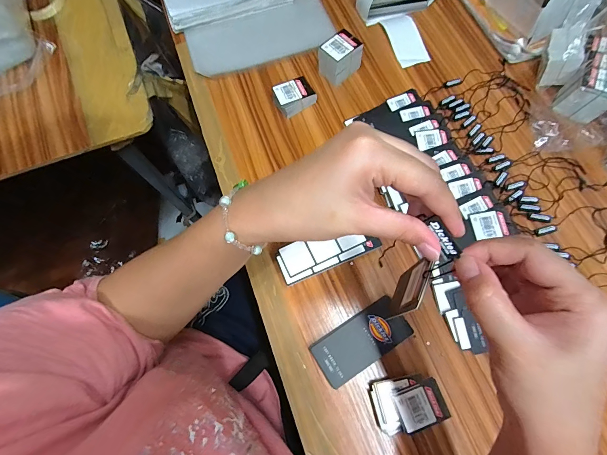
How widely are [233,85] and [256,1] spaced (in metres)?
0.165

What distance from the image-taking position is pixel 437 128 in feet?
1.420

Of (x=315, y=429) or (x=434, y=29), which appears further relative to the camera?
(x=434, y=29)

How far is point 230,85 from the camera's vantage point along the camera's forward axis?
1.573ft

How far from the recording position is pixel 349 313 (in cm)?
36.9

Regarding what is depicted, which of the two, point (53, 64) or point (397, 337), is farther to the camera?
point (53, 64)

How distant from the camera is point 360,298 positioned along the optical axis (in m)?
0.375

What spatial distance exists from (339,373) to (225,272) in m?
0.184

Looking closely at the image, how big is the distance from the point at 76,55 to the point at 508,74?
0.689 meters

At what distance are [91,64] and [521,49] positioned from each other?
2.182 ft

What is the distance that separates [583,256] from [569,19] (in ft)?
1.150

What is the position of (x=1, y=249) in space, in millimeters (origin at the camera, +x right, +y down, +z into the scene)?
(-1294, 96, 1339)

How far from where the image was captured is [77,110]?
46.9 centimetres

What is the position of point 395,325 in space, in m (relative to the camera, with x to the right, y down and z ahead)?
(0.105, 0.111, 0.356)

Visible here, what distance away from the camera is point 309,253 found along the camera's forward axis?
0.359m

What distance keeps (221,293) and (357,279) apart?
0.217m

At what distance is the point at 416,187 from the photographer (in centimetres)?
16.4

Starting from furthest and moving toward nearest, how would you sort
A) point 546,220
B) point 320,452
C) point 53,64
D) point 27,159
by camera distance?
point 53,64
point 27,159
point 546,220
point 320,452

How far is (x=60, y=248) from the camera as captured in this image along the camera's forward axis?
4.709ft

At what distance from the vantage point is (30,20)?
50.5 cm

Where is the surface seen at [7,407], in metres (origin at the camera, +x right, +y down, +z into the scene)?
(-0.137, 0.083, 0.144)

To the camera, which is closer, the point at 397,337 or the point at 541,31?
the point at 397,337

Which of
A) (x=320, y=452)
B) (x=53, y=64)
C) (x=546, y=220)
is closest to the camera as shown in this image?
(x=320, y=452)
